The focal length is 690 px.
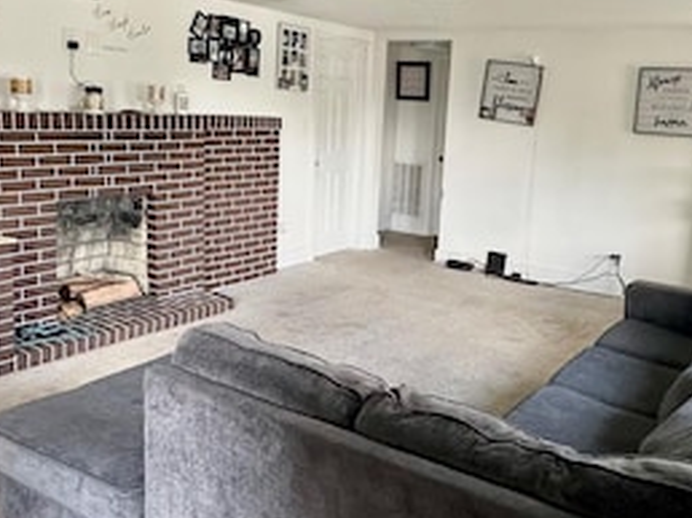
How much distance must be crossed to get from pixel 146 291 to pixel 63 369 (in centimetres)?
112

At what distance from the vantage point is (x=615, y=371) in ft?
9.09

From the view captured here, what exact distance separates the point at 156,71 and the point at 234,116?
631 millimetres

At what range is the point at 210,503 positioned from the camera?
5.47 feet

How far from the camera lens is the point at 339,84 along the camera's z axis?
621 cm

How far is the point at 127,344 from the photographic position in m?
4.13

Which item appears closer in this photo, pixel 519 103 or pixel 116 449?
pixel 116 449

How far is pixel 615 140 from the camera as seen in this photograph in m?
5.50

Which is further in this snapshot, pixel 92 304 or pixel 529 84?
pixel 529 84

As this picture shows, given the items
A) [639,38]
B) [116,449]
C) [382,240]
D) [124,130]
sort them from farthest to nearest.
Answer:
1. [382,240]
2. [639,38]
3. [124,130]
4. [116,449]

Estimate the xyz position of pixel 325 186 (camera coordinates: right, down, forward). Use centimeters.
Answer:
(-14, -68, 633)

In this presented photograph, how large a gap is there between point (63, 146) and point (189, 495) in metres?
2.91

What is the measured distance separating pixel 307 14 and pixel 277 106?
78 centimetres

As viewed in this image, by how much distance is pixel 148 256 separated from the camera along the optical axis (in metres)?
4.78

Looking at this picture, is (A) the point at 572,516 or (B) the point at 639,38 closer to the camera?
(A) the point at 572,516

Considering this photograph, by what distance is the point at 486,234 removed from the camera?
6.22 metres

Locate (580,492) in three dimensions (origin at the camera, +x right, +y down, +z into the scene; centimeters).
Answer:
(42, 41, 121)

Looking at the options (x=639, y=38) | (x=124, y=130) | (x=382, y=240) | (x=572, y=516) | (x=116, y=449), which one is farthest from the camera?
(x=382, y=240)

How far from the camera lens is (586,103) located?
5.58 meters

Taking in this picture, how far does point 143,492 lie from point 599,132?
485 centimetres

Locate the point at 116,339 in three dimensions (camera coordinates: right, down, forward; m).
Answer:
(-1.28, 0.45, 4.14)

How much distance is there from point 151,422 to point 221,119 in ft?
11.5

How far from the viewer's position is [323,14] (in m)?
5.52
